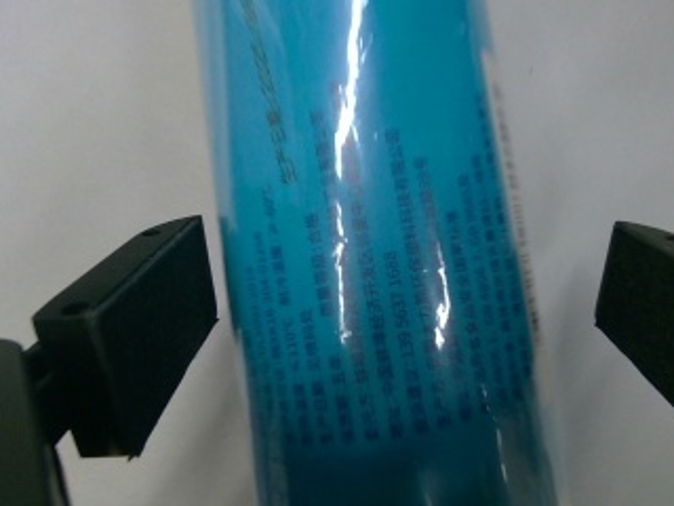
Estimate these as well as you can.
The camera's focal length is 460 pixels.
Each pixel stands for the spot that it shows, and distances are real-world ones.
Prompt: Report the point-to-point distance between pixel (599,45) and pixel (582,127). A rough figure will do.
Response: About 24 mm.

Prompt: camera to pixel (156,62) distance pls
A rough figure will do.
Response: About 129 mm.

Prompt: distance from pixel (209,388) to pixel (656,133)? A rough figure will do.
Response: About 138 mm.

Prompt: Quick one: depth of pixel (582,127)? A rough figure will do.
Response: About 117 mm.

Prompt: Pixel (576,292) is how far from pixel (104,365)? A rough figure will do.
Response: About 106 mm.

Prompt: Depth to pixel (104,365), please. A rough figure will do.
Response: About 66 mm.

